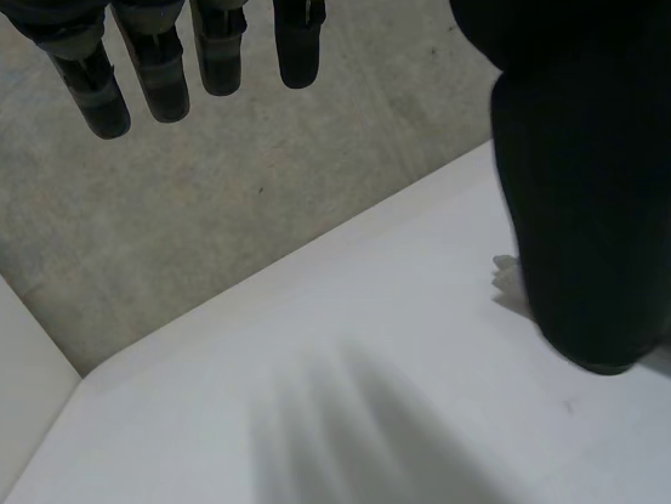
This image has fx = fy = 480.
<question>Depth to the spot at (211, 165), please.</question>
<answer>approximately 65.4cm</answer>
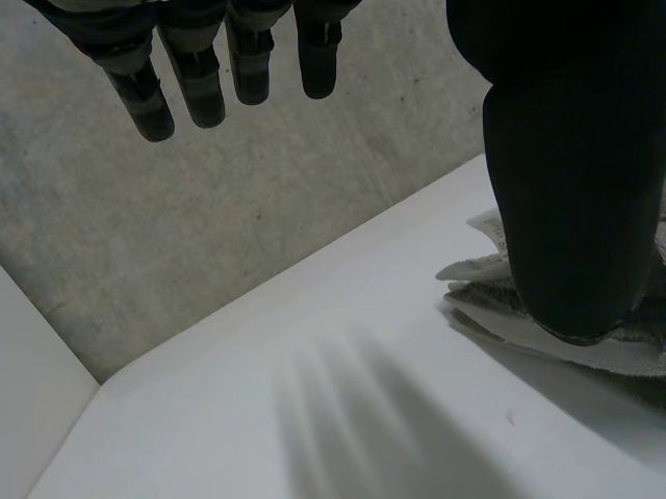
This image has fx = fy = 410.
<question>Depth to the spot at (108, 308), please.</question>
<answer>approximately 64.7cm</answer>
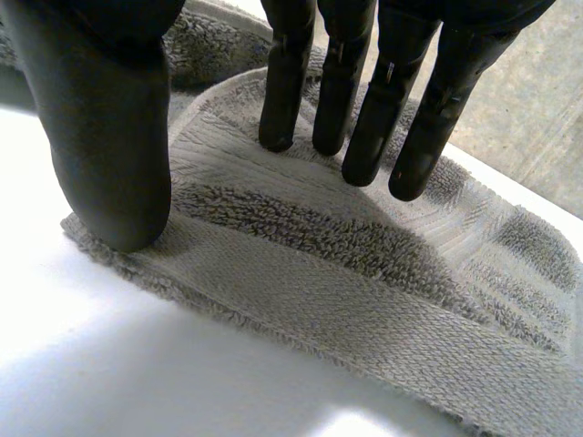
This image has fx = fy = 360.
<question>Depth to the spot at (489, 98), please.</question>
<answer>approximately 59.2cm</answer>
